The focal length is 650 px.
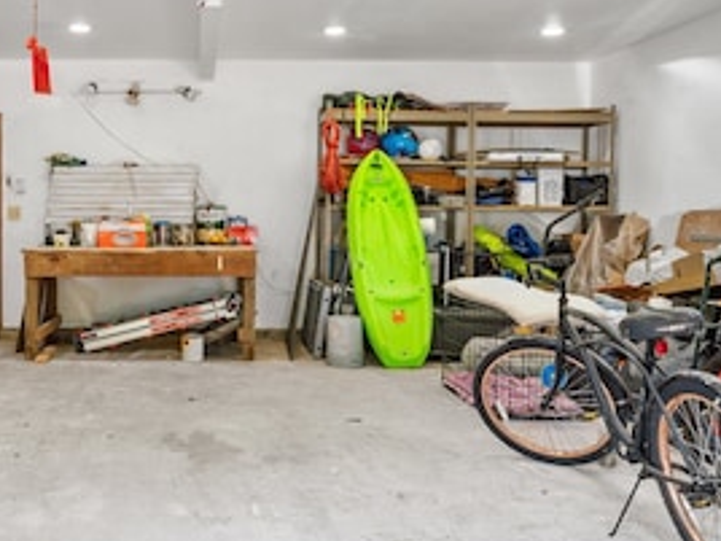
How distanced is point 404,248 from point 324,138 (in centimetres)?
122

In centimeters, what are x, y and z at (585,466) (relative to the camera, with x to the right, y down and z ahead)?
(97, 89, 346)

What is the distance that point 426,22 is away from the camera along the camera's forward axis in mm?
5019

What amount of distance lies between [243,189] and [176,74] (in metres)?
1.27

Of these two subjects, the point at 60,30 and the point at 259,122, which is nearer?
the point at 60,30

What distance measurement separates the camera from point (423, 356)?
547cm

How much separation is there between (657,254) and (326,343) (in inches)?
95.1

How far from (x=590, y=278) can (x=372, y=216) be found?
1.78m

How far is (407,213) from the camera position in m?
5.62

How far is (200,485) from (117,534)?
0.52m

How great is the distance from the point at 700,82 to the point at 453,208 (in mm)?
2001

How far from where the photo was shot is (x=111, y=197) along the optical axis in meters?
5.69

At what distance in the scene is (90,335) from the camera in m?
5.17

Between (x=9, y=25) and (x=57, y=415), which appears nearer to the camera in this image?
(x=57, y=415)

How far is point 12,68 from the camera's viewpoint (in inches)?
212

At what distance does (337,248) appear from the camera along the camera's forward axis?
6.03 meters

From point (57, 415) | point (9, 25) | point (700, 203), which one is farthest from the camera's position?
point (700, 203)

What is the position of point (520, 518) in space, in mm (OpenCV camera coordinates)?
(564, 943, 2855)

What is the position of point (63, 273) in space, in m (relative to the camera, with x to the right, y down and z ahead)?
(-2.35, 0.03, 4.76)

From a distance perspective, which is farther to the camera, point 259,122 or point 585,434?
point 259,122

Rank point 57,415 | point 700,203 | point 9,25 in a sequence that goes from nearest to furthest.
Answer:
point 57,415
point 9,25
point 700,203

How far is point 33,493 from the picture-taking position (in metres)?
2.61

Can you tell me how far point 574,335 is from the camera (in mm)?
3341
